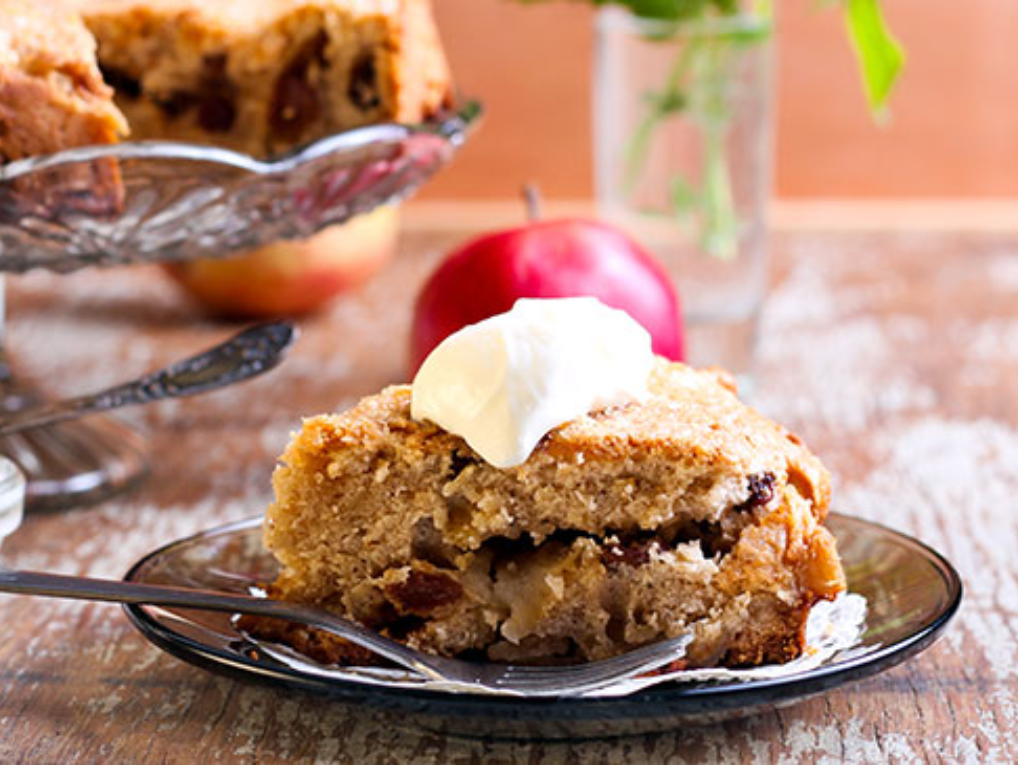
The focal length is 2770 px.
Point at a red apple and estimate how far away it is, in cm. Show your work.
Location: (547, 277)
Edges: (424, 286), (667, 277)
Size in pixels = sqrt((667 - 424)^2 + (286 - 277)^2) = 243 px
Physical size ≈ 6.6 cm
Depth = focal length * physical size / size in pixels = 2770 * 6.6 / 243 = 75.2 cm
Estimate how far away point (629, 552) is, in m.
0.542
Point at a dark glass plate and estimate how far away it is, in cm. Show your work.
Location: (868, 571)
Edges: (133, 621), (931, 640)
Size in pixels = sqrt((931 - 133)^2 + (640 - 621)^2) = 798 px
Physical size ≈ 15.6 cm
Depth = focal length * physical size / size in pixels = 2770 * 15.6 / 798 = 54.2 cm
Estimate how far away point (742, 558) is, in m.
0.540
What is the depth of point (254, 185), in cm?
66.6
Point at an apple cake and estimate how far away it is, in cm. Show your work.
Location: (562, 529)
Edges: (264, 529), (830, 537)
Size in pixels = sqrt((830 - 264)^2 + (537 - 529)^2) = 566 px
Physical size ≈ 11.1 cm
Depth = focal length * physical size / size in pixels = 2770 * 11.1 / 566 = 54.3 cm
